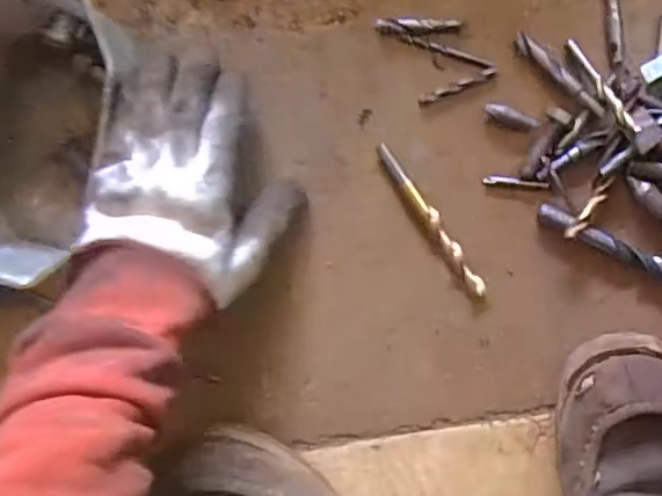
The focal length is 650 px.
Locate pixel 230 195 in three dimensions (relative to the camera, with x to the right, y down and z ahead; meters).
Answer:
(-0.063, -0.034, 0.427)

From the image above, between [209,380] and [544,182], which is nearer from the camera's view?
[544,182]

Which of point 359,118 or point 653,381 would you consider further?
point 359,118

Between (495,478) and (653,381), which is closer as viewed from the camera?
(653,381)

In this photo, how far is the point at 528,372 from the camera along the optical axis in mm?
459

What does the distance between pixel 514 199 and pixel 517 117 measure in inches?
2.26

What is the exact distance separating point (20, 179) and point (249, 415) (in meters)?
0.233

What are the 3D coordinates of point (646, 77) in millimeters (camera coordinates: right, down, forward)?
(209, -113, 401)

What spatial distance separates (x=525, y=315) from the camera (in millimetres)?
453

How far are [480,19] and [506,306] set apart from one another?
0.666ft

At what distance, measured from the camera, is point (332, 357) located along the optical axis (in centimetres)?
48.5

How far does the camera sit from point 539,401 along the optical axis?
0.460m

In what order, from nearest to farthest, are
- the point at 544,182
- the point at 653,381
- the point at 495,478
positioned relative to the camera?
the point at 653,381 → the point at 544,182 → the point at 495,478

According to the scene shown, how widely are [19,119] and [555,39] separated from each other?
1.229ft

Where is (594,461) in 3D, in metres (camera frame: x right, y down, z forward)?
(0.170, 0.138, 0.407)

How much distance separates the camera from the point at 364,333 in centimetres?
47.7

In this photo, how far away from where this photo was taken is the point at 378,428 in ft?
1.599

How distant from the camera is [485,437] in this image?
1.543 feet

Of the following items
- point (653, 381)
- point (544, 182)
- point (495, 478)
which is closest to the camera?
point (653, 381)

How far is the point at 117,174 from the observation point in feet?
1.365

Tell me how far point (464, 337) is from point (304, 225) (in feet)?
0.462

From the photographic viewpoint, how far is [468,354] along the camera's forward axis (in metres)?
0.463

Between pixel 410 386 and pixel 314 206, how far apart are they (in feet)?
0.484
